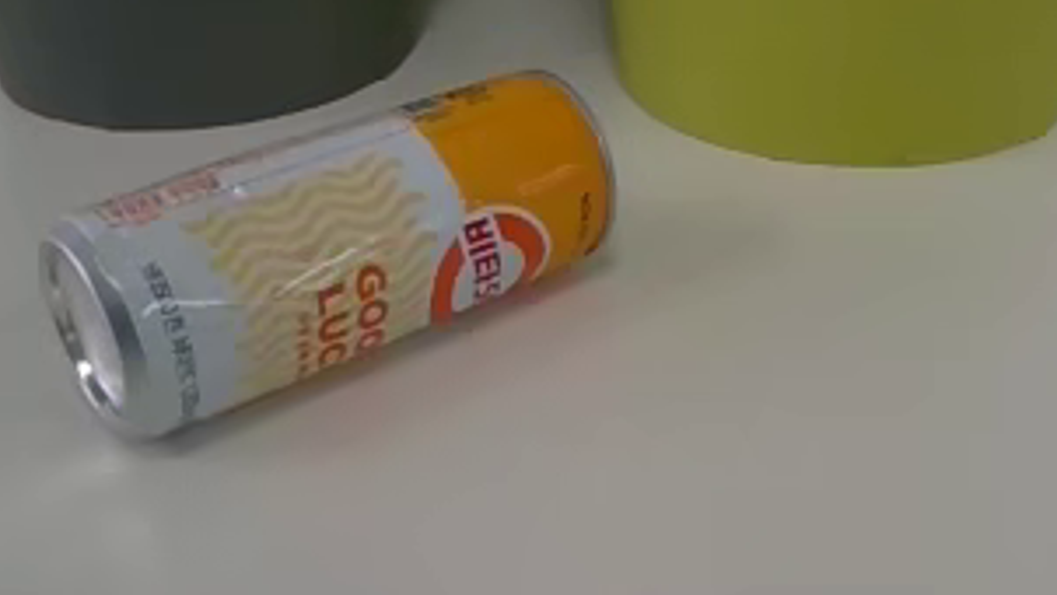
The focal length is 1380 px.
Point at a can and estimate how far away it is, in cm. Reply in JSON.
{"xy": [243, 278], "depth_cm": 29.6}
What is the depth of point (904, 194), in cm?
40.7
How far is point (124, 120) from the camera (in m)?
0.459
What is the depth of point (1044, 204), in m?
0.401
